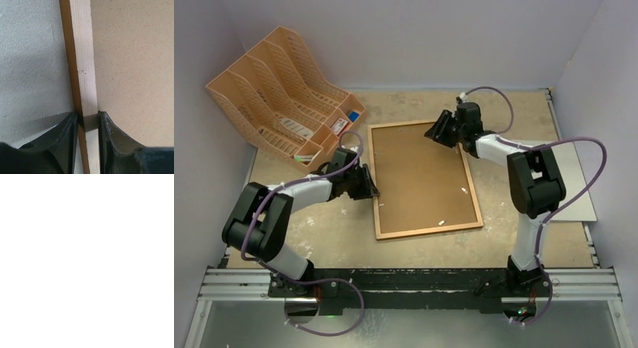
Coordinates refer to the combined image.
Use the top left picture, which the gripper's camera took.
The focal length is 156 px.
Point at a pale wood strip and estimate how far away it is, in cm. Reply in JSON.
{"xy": [83, 65], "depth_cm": 12.0}
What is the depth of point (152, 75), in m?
0.18
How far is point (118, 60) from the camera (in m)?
0.14
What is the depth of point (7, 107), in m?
0.12
